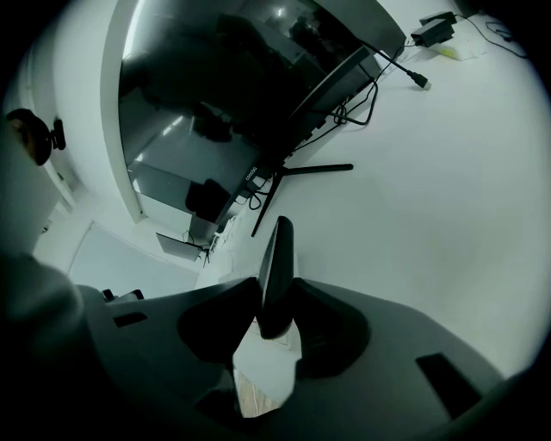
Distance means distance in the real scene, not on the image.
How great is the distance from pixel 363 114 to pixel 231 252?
0.624 meters

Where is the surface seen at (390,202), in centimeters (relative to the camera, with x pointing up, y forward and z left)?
(1.6, 11.9, -12.9)

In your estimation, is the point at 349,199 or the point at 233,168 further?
the point at 233,168

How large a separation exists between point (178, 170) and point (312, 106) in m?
0.320

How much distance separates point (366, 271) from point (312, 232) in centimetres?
10.1

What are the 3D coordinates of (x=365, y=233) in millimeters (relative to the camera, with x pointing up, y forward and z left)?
(-20, 133, -104)

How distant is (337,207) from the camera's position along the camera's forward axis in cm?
18.2

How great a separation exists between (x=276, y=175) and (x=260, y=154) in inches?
4.71

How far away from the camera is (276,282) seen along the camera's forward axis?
8.8 cm

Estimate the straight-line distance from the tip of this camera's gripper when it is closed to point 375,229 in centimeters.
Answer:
12.6

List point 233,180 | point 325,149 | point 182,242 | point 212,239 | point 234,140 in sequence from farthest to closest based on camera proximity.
1. point 212,239
2. point 182,242
3. point 233,180
4. point 325,149
5. point 234,140

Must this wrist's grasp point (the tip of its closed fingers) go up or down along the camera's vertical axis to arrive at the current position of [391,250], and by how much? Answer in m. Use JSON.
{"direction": "up", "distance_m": 0.020}

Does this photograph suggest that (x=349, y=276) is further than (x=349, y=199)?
No

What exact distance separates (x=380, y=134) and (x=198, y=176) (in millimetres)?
380

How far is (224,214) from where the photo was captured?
42.4 cm

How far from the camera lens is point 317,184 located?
0.795 ft

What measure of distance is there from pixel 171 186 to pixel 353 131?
0.472 m

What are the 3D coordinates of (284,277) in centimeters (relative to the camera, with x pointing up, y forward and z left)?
(-4.6, 9.2, -0.7)

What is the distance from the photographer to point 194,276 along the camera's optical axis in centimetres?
127.6

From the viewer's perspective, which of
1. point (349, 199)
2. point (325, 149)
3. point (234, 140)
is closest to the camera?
point (349, 199)

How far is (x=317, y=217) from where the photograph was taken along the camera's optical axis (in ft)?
0.688

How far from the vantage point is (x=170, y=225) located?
52.08 inches

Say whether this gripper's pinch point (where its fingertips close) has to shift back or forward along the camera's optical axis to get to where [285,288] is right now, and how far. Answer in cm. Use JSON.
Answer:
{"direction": "back", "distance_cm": 1.9}

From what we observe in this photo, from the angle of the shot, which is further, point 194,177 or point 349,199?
point 194,177

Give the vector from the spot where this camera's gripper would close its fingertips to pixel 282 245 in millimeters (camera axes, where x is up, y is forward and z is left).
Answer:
(30, -4, -13)

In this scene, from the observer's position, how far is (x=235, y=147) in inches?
9.01

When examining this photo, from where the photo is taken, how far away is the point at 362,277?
0.115 m
